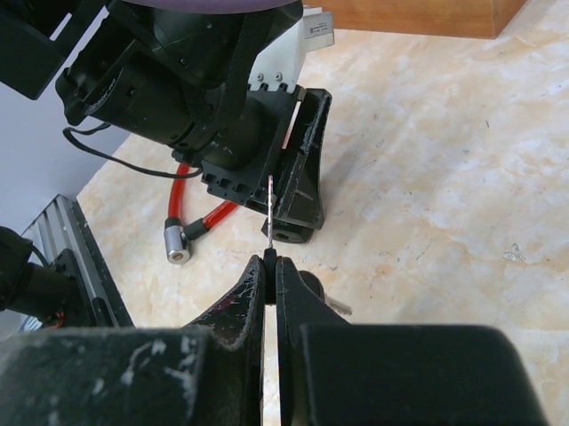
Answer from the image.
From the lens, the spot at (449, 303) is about 0.235 m away.
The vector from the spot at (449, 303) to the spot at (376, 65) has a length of 0.283 m.
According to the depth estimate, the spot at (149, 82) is 0.180 m from the camera.
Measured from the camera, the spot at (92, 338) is 0.034 m away.
